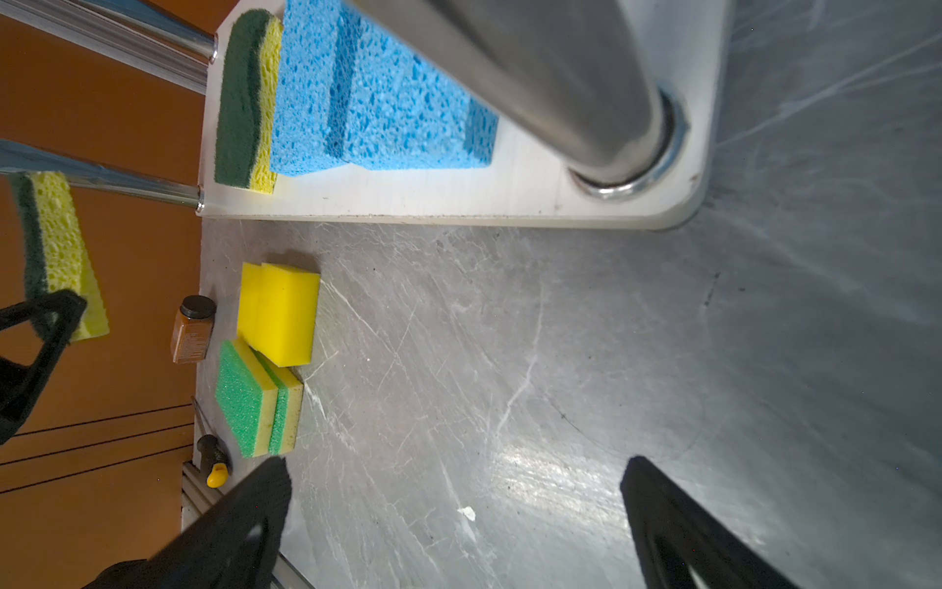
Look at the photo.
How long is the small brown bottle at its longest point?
approximately 4.4 inches
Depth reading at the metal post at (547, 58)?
approximately 1.9 inches
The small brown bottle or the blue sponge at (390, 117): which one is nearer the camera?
the blue sponge
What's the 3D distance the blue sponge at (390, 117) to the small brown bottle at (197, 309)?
approximately 22.0 inches
